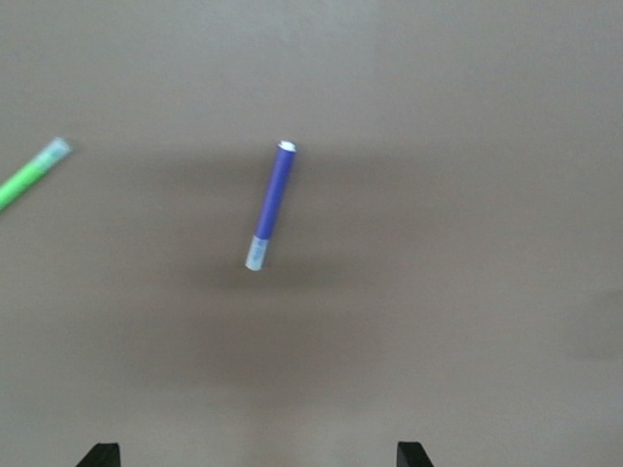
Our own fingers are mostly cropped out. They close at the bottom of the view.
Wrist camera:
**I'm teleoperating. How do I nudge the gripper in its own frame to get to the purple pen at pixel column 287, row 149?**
Right 0.3 inches, up 6.1 inches, forward 11.1 inches.

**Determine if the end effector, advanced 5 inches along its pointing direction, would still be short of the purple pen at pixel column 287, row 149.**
Yep.

